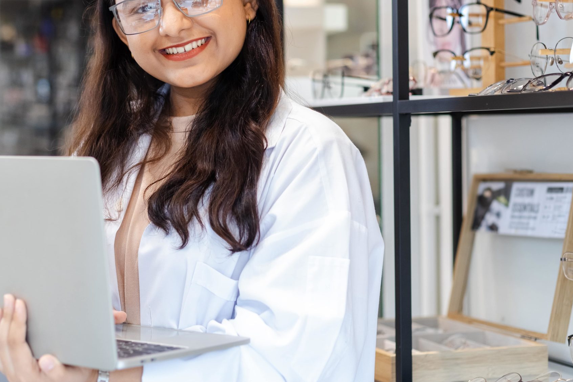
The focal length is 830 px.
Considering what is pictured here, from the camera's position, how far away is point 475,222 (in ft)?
6.55

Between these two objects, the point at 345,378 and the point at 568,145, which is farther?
the point at 568,145

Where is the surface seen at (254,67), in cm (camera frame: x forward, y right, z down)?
(139, -5, -21)

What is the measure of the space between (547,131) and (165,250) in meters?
0.97

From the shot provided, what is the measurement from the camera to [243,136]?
1.30 metres

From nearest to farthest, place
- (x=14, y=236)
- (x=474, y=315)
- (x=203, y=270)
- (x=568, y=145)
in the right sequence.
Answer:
(x=14, y=236), (x=203, y=270), (x=568, y=145), (x=474, y=315)

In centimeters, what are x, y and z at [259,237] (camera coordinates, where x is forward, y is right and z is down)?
(123, -4, 7)

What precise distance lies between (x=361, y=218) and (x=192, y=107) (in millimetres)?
402

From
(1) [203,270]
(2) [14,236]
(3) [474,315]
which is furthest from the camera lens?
(3) [474,315]

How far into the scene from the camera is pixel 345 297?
117 cm

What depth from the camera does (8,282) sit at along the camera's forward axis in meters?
1.09

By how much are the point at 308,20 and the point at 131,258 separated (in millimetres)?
1484

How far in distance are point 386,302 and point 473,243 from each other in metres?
0.35

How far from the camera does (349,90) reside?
2059 millimetres

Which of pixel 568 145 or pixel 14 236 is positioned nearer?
pixel 14 236

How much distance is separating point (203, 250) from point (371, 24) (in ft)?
4.35

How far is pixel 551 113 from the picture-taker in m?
1.81

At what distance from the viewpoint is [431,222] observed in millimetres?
2327

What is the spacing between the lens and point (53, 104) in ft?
14.9

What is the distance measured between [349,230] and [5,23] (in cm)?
360

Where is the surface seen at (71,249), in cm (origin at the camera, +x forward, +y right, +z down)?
(101, -26, 7)

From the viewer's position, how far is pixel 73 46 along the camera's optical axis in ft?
15.1
